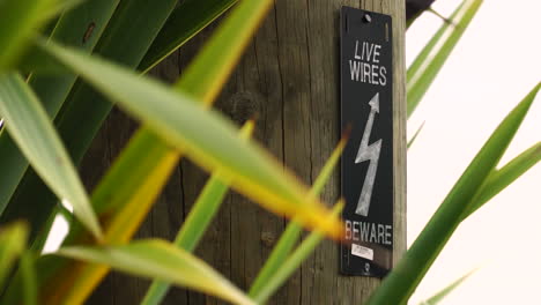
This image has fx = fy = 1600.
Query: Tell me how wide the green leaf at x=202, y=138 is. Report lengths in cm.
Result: Roughly 3 cm
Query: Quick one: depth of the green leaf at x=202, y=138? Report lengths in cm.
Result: Roughly 102 cm
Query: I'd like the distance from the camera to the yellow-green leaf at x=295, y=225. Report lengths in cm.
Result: Roughly 136 cm
